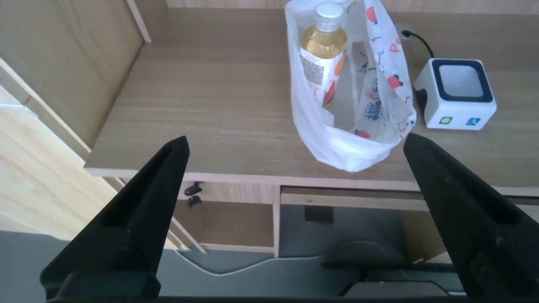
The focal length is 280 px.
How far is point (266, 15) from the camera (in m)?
0.674
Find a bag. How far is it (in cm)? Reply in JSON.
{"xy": [371, 126], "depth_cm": 47.1}
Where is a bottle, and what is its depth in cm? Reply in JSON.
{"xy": [324, 39], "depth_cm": 38.3}
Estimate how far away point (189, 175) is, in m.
0.441
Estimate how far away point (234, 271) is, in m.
1.022
